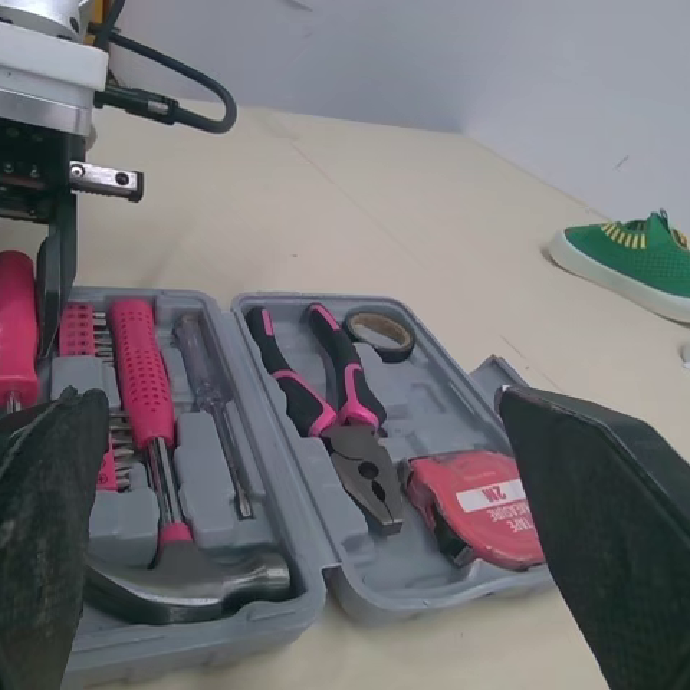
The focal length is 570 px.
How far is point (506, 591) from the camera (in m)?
0.214
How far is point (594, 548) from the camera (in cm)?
7.2
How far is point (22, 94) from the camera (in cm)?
20.0
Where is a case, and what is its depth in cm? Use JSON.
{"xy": [384, 578], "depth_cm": 21.2}
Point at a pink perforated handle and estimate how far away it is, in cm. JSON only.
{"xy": [144, 388], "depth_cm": 25.1}
